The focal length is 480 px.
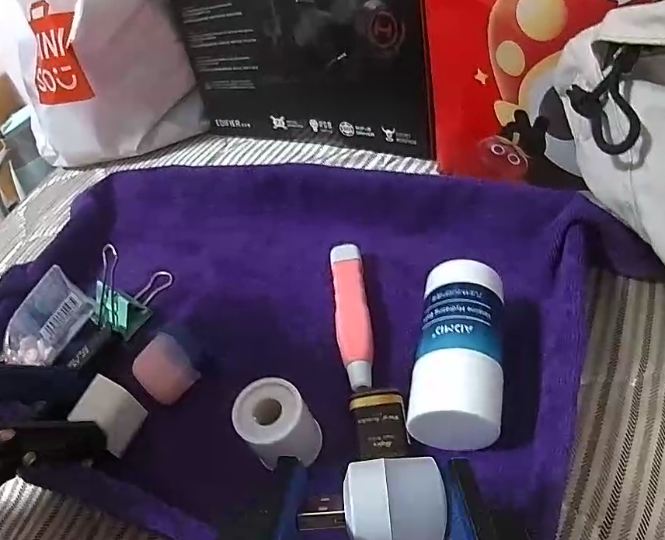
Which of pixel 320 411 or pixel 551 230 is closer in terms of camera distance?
pixel 320 411

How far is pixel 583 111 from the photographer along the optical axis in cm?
17.4

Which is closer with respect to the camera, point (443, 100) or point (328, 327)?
point (328, 327)

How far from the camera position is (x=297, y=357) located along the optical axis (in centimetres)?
22.7

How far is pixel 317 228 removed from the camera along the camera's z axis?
28.7 cm

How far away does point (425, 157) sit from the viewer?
0.334 metres

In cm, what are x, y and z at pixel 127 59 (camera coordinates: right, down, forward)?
(-17.4, -18.3, 35.2)

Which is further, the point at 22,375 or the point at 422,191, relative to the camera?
the point at 422,191

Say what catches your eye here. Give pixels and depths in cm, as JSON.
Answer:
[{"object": "round USB plug", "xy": [395, 505], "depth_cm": 9.5}]

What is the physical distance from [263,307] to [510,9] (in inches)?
8.14

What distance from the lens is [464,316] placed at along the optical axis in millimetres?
182

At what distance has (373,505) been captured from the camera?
95mm

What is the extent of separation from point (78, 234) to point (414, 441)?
27.3 centimetres

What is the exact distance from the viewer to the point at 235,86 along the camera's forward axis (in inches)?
14.73

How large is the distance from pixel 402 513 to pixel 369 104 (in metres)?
0.290

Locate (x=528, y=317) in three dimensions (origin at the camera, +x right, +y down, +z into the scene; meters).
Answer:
(0.095, 0.021, 0.217)

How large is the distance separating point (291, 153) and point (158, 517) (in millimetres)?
296

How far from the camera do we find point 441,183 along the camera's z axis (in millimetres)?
251
